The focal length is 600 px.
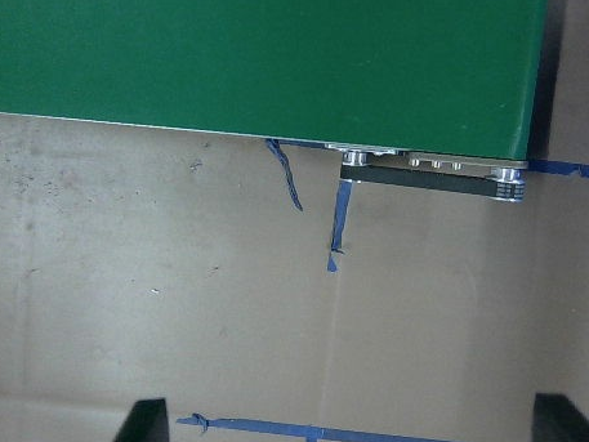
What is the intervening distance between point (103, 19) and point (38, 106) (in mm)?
72

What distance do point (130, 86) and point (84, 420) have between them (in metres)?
0.29

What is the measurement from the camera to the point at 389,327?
0.49m

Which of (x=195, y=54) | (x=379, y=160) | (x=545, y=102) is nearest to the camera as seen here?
(x=195, y=54)

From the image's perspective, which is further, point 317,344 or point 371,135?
point 317,344

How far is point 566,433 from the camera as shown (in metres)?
0.13

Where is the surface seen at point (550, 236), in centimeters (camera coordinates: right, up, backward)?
(20.3, -1.2, -47.4)

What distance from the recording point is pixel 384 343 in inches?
19.38

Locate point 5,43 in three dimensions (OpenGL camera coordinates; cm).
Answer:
(-18.9, 11.7, -39.0)

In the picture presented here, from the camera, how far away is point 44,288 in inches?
19.35

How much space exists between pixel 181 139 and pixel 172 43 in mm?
97

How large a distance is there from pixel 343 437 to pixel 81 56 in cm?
35.9

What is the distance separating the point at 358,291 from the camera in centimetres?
48.6

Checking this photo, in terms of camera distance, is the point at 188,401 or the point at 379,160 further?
the point at 188,401

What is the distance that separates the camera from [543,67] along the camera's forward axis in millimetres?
451

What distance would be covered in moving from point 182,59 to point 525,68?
0.22 meters

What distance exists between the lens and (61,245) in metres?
0.48

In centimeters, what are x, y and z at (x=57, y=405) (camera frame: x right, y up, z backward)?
(-19.7, -15.3, -50.9)

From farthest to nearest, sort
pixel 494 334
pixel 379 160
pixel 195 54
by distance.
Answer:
1. pixel 494 334
2. pixel 379 160
3. pixel 195 54

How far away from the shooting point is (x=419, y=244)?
1.567ft

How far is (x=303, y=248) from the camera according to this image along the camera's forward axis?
0.48 metres

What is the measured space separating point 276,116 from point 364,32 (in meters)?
0.08
